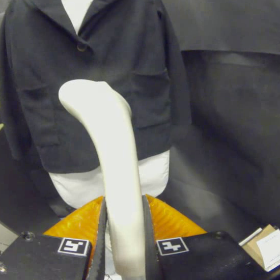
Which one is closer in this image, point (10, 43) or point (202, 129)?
point (10, 43)

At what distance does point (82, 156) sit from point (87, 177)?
0.235 ft

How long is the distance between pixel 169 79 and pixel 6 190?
0.558 metres

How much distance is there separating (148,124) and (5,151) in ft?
1.400

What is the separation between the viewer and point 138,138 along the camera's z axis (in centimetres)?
38.6

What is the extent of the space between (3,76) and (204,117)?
652 millimetres

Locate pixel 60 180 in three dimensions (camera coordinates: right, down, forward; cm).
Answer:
(-19.6, 12.0, 36.7)

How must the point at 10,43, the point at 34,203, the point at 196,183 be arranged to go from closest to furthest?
the point at 10,43
the point at 34,203
the point at 196,183

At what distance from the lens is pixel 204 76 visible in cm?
48.6

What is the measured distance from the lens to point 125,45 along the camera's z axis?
0.966 feet

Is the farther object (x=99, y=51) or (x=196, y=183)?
(x=196, y=183)

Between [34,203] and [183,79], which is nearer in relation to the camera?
[183,79]

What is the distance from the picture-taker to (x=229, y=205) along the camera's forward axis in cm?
58.3

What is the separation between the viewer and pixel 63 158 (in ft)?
1.122

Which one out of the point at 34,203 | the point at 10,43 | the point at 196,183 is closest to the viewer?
the point at 10,43

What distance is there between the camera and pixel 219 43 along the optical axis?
0.369 metres

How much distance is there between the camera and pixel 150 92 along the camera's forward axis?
0.350m

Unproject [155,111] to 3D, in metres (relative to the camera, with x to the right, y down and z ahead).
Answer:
(0.035, -0.074, 0.372)

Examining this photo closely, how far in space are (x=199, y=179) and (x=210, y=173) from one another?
3.32 inches

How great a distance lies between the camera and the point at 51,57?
25.3 cm

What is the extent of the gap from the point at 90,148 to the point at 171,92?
24.6cm

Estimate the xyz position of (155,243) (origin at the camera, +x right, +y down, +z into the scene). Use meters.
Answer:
(0.010, 0.066, 0.072)

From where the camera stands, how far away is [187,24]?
0.408 metres
